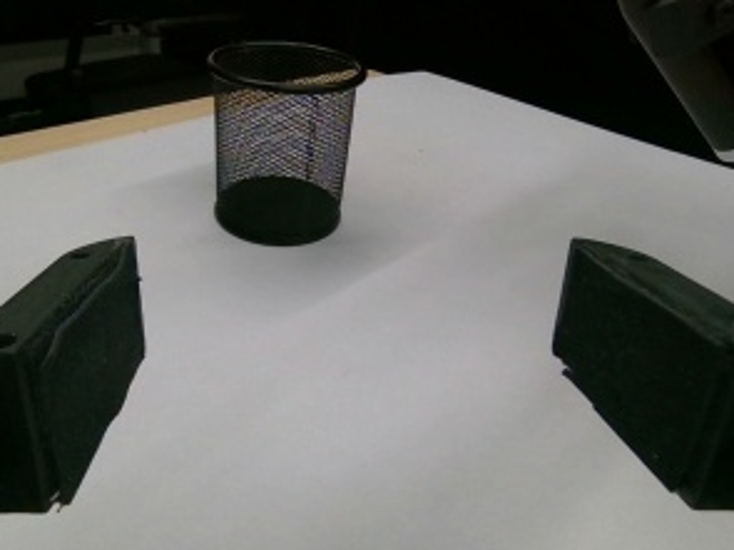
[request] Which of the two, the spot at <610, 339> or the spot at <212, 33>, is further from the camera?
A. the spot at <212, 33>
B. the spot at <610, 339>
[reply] A. the spot at <212, 33>
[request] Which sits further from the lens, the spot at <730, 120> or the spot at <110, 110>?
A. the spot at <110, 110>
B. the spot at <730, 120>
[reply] A. the spot at <110, 110>
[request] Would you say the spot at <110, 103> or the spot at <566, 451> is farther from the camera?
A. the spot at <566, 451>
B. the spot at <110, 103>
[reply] B. the spot at <110, 103>
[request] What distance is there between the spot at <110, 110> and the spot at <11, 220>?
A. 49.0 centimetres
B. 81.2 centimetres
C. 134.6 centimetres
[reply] B. 81.2 centimetres
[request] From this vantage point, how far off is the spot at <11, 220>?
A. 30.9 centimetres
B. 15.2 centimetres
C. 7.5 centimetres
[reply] A. 30.9 centimetres
